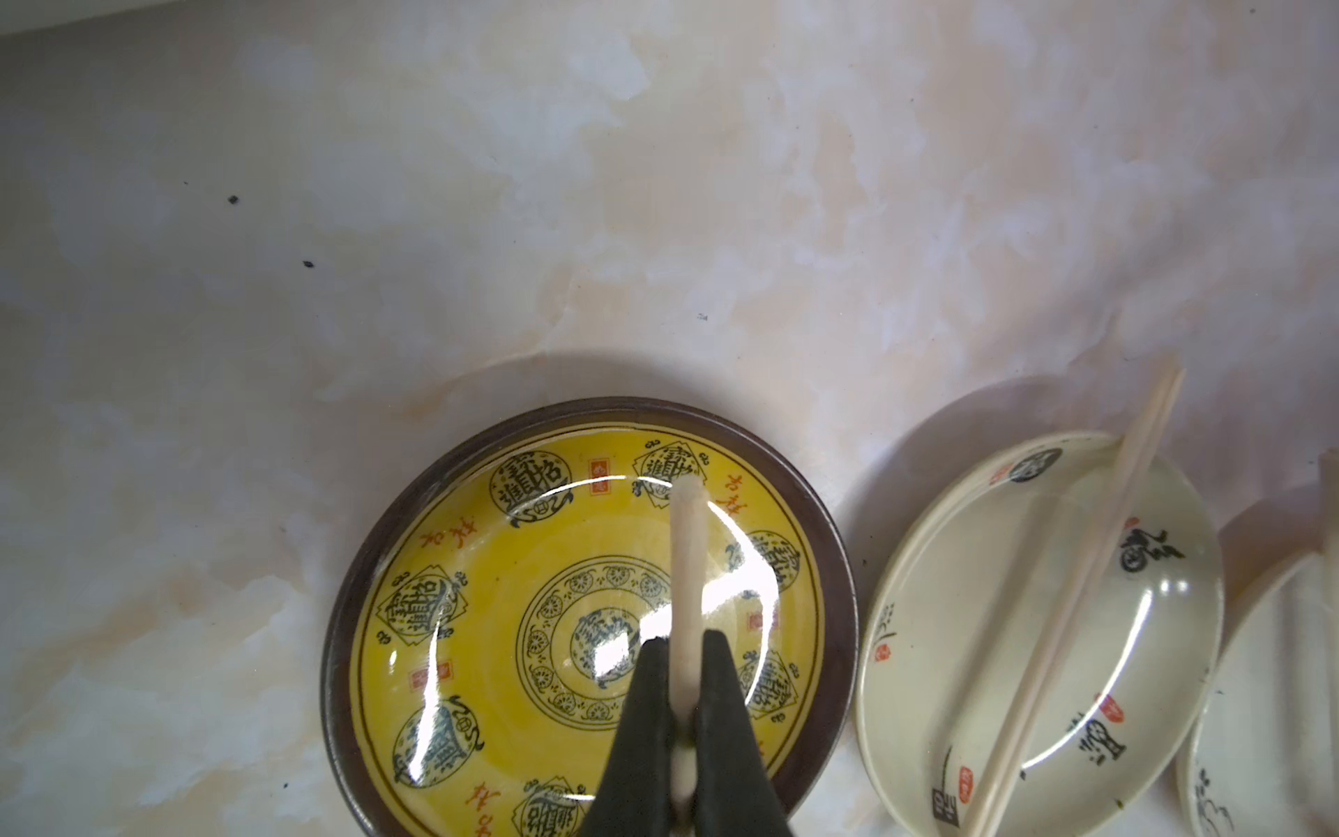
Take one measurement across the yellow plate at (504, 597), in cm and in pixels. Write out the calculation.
Actual size ≈ 14.6 cm
Edge pixels: (327, 646), (852, 586)
Apparent size = √((852 - 327)² + (646 - 586)²) = 528 px
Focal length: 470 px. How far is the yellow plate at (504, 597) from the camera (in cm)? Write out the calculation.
Depth = focal length × actual size / apparent size = 470 × 14.6 / 528 = 13.0 cm
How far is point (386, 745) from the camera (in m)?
0.129
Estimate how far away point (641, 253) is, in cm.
13.8
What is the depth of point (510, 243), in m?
0.130
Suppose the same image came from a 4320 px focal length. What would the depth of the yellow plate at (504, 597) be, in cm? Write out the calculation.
Depth = focal length × actual size / apparent size = 4320 × 14.6 / 528 = 119.5 cm
